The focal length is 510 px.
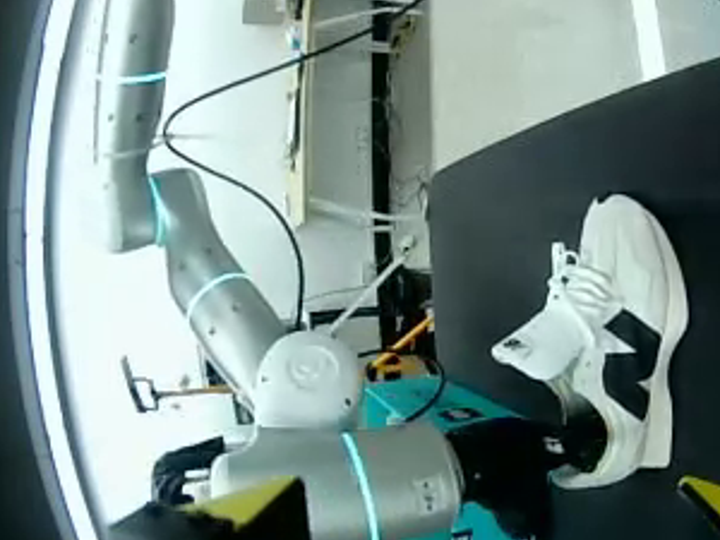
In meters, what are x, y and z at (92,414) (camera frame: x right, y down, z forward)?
(-1.890, 0.904, 3.021)

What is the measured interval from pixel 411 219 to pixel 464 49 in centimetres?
109.3

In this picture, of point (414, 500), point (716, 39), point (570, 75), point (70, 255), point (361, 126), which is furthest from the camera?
point (361, 126)

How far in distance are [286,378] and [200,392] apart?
2.349m

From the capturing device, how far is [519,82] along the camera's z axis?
6.420 feet

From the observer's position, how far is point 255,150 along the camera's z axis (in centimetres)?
335.5

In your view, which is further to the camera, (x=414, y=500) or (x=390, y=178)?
(x=390, y=178)

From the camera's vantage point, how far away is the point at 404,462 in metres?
0.356

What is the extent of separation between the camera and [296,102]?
3.047 m

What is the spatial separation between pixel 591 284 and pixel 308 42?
294.9 cm

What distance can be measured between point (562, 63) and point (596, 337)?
5.238ft

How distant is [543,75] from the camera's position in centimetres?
178.9

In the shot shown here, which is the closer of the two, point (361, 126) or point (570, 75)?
point (570, 75)

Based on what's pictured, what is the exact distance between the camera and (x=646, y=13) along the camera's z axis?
1.196 meters

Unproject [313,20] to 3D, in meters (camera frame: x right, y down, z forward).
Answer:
(-0.406, -1.719, 3.219)

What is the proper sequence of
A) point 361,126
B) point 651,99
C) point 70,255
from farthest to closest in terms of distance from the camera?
1. point 361,126
2. point 70,255
3. point 651,99

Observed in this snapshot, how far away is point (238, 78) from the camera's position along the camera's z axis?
338.8 centimetres

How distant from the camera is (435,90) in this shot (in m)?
2.800

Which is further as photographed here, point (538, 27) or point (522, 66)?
point (522, 66)

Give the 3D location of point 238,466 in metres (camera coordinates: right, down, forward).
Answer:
(-0.096, 0.141, 0.348)

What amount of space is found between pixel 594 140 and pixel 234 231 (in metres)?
3.012

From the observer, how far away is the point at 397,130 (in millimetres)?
3433

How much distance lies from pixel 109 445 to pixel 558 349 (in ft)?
11.337
